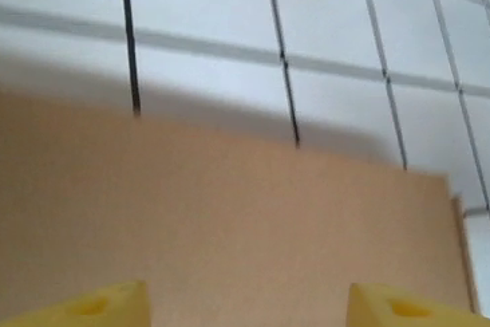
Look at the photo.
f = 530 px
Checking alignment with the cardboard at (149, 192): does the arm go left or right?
Left, that's it.
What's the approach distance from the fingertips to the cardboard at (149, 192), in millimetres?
77 mm ahead.
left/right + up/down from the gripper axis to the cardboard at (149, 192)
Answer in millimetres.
It's 32 mm to the left and 29 mm down in the gripper's frame.
